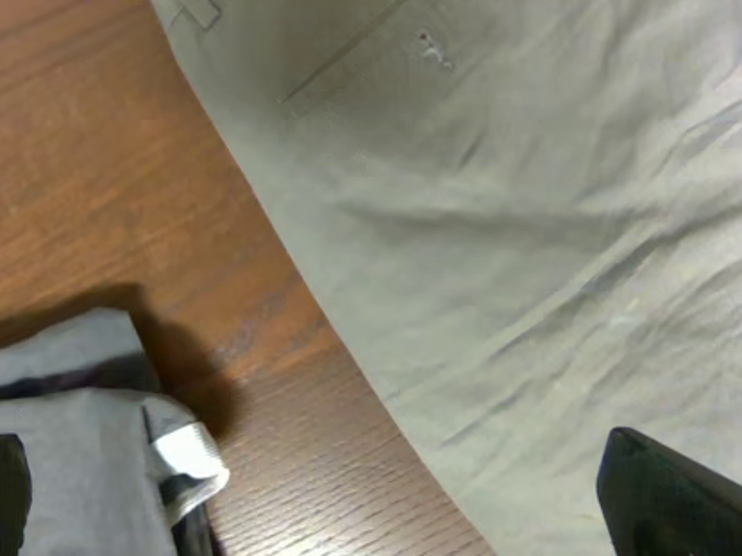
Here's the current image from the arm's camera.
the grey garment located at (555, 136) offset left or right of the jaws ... 105 millimeters to the right
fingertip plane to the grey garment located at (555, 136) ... 181 millimeters
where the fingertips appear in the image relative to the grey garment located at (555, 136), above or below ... below
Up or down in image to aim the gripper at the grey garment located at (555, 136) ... up
